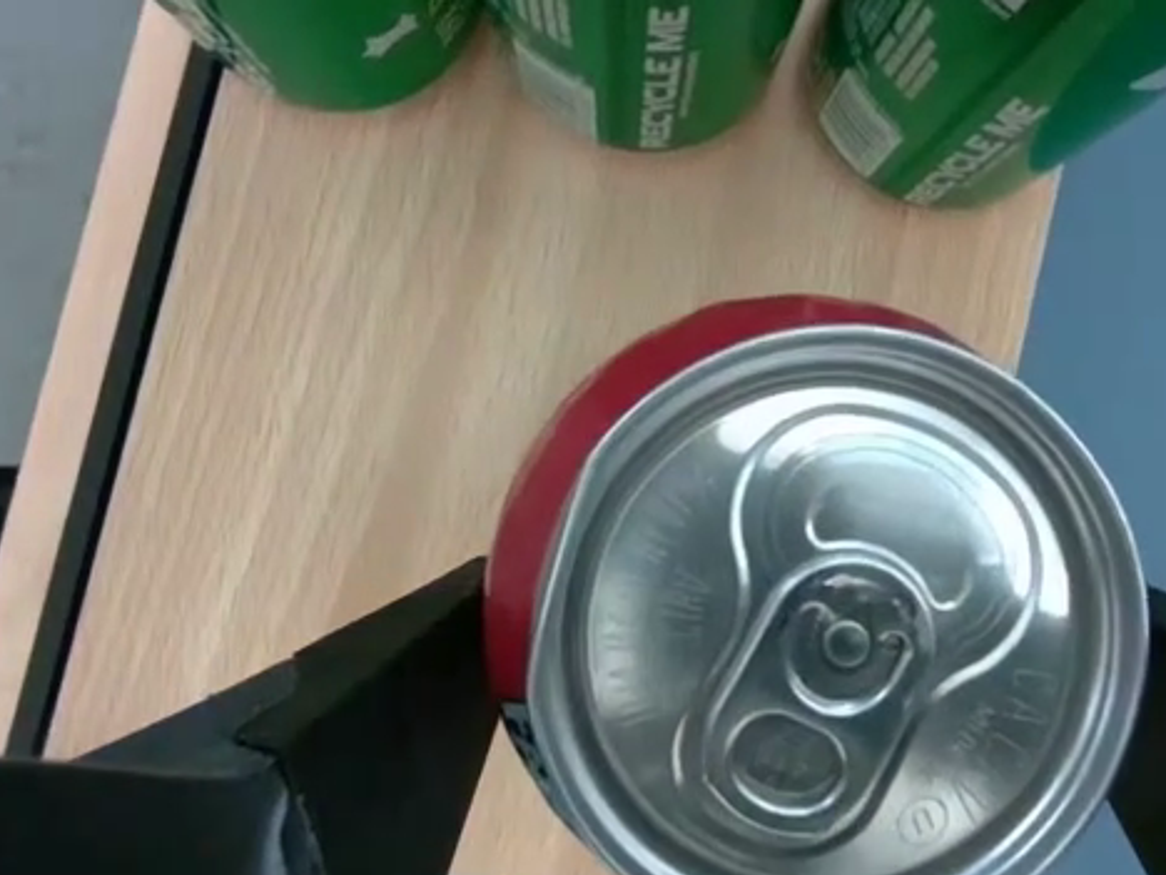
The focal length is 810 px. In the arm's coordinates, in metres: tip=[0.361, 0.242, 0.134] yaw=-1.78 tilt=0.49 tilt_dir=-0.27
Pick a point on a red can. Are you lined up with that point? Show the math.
Red can: at (818, 634)
Where the gripper would land: (777, 598)
Gap right in the picture ≈ -0.001 m
Gap up in the picture ≈ -0.002 m
Picture right, in the arm's axes = (cos(yaw), sin(yaw)) = (cos(-1.78), sin(-1.78)) = (-0.208, -0.978)
Picture up, in the arm's axes = (-sin(yaw), cos(yaw)) = (0.978, -0.208)
Move = gap right × picture right + gap up × picture up = -0.001 × (-0.208, -0.978) + (-0.002) × (0.978, -0.208) = (-0.002, 0.001) m
Target = tip + move = (0.361, 0.242) + (-0.002, 0.001) = (0.359, 0.243) m
Length of the move = √((-0.002)² + 0.001²) = 0.002 m
Lined up (within 0.02 m)? 0.002 < 0.02, so yes
